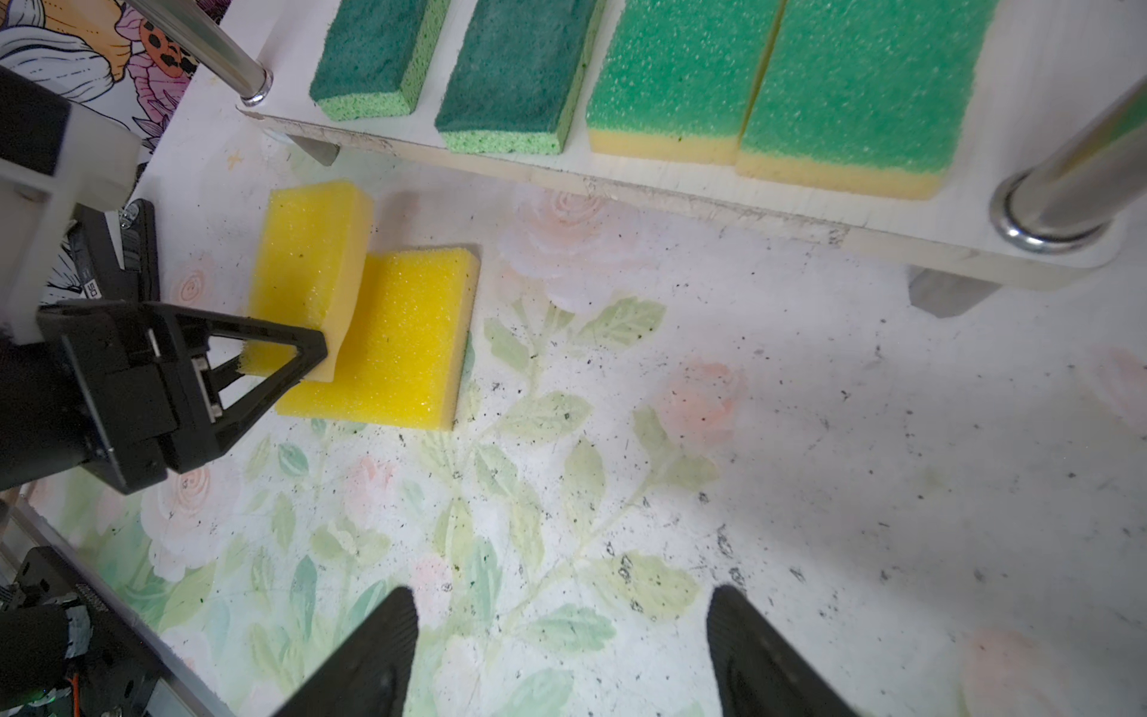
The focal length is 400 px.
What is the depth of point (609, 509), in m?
0.223
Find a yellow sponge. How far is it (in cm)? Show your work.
Pixel: (404, 347)
Edges: (363, 421), (391, 253)
Size in the image = √((391 − 363)² + (421 − 253)²) = 170 px
True size ≈ 11.3 cm
Depth = focal length × true size ÷ size in the image = 400 × 11.3 ÷ 170 = 26.6 cm
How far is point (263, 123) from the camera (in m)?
0.310
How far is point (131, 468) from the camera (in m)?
0.160
